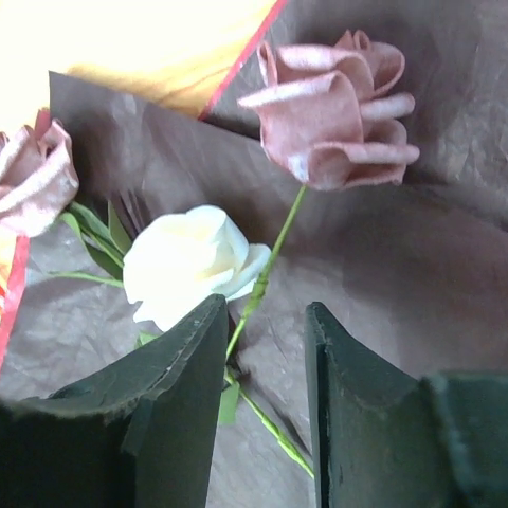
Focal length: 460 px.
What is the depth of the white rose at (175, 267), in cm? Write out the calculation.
True size ≈ 4.5 cm
Opposite edges: (125, 290), (244, 237)
Size in the image = sqrt((244 - 125)^2 + (290 - 237)^2) = 130 px
Depth = focal length * true size / size in the image = 460 * 4.5 / 130 = 15.9 cm
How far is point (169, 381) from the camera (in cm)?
8.1
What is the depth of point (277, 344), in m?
0.178
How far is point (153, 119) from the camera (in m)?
0.163
